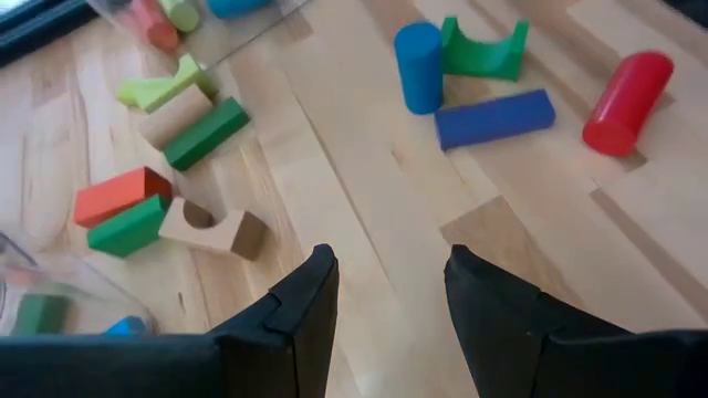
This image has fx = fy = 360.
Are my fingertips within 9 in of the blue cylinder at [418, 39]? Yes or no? Yes.
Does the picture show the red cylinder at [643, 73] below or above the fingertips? Above.
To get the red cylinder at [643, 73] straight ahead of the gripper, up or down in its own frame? Up.
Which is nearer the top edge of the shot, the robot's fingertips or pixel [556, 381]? The robot's fingertips.
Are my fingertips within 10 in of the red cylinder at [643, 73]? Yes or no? Yes.
